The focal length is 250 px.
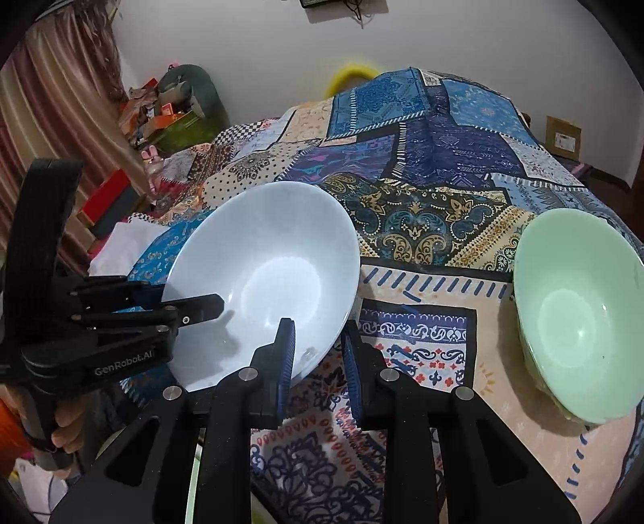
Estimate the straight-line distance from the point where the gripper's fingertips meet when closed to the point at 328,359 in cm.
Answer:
2.3

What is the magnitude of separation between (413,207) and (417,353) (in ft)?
0.362

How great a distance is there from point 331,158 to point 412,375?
1.338 ft

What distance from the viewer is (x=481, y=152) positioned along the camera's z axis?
27.8cm

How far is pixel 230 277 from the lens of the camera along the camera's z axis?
0.626ft

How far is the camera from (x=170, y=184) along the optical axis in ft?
2.721

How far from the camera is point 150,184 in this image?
87.1 centimetres

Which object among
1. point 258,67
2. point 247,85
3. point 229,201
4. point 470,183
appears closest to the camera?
point 229,201

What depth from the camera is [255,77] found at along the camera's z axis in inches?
46.11

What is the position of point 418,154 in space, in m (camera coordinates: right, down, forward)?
(0.160, -0.174, 0.332)

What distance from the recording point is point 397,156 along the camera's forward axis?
36.1 cm

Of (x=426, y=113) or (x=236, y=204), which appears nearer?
(x=236, y=204)

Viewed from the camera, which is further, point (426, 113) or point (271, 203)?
point (426, 113)

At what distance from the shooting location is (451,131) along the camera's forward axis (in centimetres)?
32.1

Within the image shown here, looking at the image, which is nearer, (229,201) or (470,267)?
(470,267)

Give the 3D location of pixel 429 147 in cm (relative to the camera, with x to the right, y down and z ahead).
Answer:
(17.5, -18.4, 32.0)

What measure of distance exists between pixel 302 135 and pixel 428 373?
23.95 inches

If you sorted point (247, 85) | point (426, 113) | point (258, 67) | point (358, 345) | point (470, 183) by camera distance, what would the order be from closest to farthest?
point (358, 345) → point (470, 183) → point (426, 113) → point (258, 67) → point (247, 85)

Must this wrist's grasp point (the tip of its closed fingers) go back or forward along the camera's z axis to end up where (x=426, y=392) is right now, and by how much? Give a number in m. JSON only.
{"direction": "back", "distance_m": 0.057}

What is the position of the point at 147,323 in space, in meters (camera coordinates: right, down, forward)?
(-0.092, 0.031, 0.113)

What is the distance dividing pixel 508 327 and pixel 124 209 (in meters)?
1.241

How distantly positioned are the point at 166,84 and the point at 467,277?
1.948 m

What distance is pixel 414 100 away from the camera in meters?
0.421

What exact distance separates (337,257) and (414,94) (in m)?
0.506

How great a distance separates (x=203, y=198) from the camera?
51.6cm

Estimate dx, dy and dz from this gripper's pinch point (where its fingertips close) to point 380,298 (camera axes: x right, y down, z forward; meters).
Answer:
(0.042, -0.016, 0.031)

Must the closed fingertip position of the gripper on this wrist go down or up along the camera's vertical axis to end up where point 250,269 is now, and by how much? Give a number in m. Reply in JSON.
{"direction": "up", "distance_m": 0.035}
